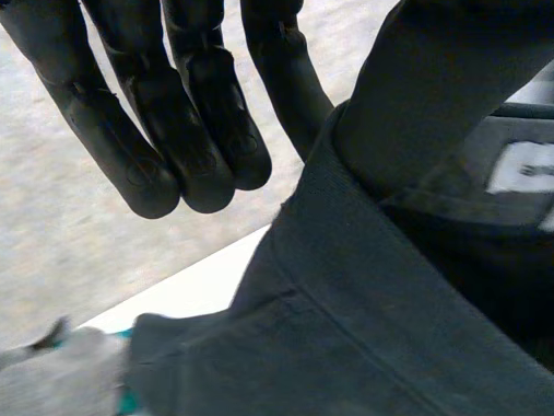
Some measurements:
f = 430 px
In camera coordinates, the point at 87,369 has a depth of sixteen inches.
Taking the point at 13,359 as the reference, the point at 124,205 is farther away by eleven inches.
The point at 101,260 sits twenty-six inches from the camera.
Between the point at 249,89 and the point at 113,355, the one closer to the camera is the point at 113,355.
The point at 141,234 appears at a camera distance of twenty-seven inches.
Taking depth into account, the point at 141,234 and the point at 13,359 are twelve inches apart.
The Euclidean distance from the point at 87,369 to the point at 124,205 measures twelve inches.
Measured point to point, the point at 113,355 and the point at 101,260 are eleven inches apart.
